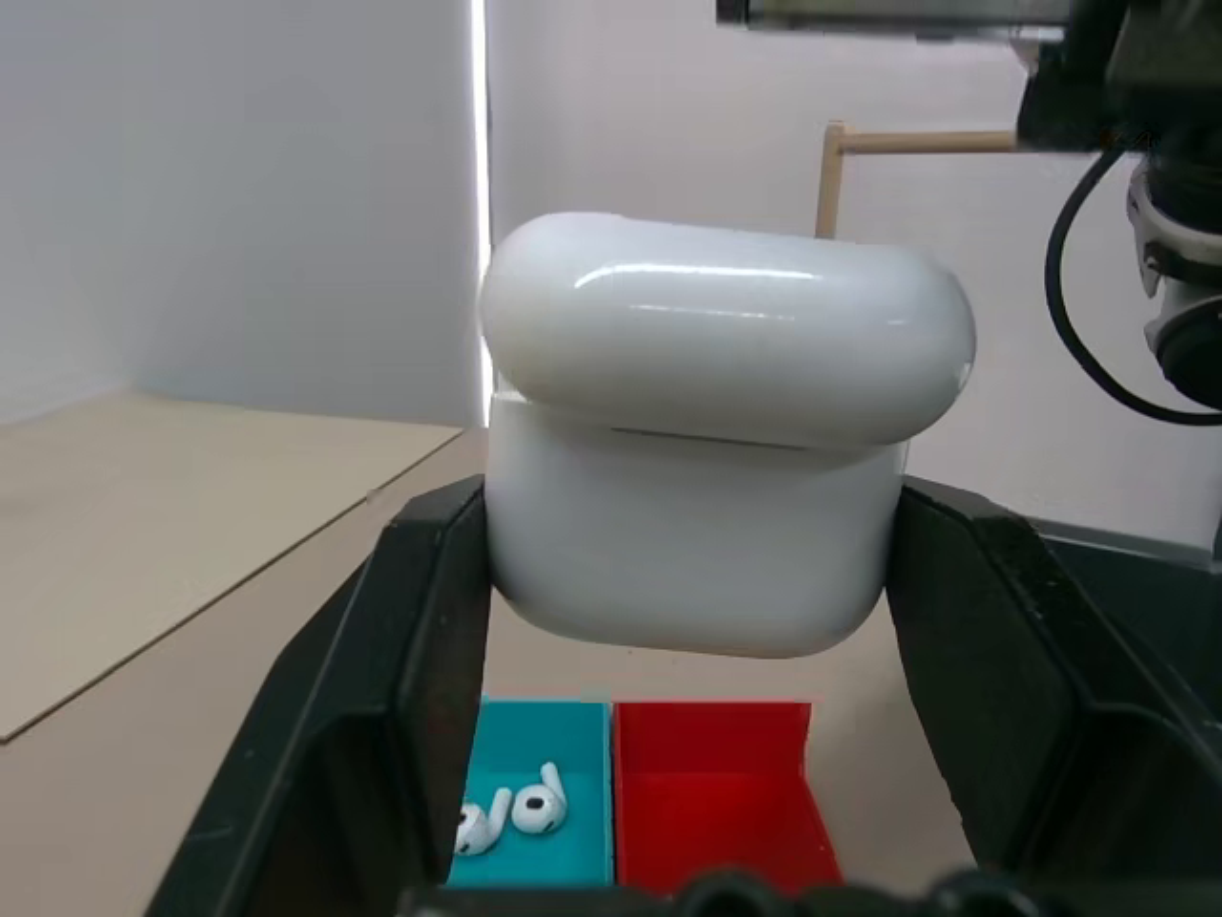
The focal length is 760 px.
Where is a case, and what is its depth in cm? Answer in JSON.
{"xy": [716, 430], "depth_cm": 7.8}
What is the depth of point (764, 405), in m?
0.074
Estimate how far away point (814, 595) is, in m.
0.087
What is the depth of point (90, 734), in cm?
29.3
